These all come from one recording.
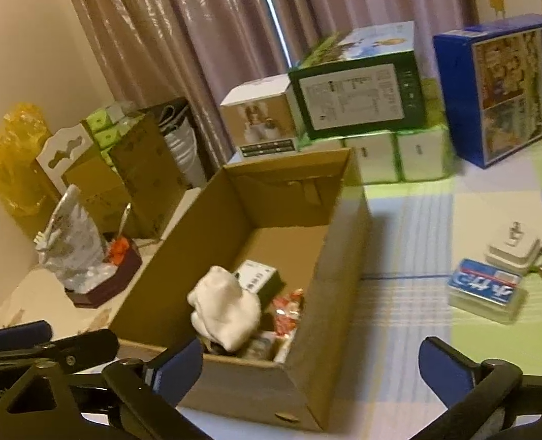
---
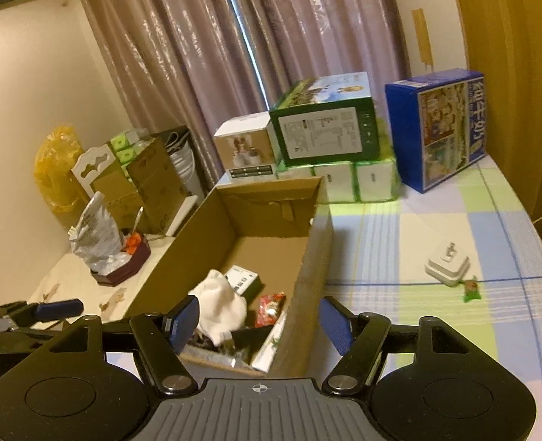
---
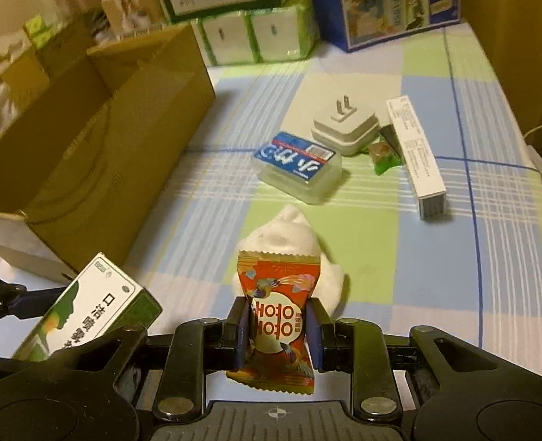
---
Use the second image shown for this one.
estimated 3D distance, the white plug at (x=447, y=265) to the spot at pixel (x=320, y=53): 1.3 metres
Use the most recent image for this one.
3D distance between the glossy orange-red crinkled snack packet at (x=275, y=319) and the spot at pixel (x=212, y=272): 0.2 metres
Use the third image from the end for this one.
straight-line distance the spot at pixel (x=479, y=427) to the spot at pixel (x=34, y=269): 1.9 metres
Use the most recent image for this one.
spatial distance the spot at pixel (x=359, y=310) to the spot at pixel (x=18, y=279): 0.4 metres
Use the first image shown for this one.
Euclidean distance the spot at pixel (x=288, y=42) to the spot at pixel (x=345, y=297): 1.4 metres
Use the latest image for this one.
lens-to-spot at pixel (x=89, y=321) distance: 0.2 metres
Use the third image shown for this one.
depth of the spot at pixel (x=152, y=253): 0.3 metres
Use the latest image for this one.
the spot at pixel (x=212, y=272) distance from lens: 0.3 metres
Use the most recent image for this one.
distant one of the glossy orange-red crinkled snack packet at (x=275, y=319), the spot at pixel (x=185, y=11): the spot at pixel (x=185, y=11)
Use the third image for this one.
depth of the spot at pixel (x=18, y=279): 0.4 metres
